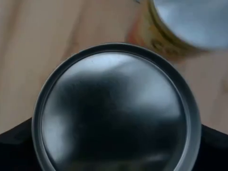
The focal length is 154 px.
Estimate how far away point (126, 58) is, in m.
0.07
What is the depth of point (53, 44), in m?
0.19
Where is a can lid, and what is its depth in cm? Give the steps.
Pixel: (115, 108)
Endpoints: (35, 106), (196, 106)
Apparent size = 196 - 35 = 161 px
Actual size ≈ 6.7 cm
Depth = focal length · actual size / apparent size = 154 · 6.7 / 161 = 6.4 cm
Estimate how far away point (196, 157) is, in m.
0.06
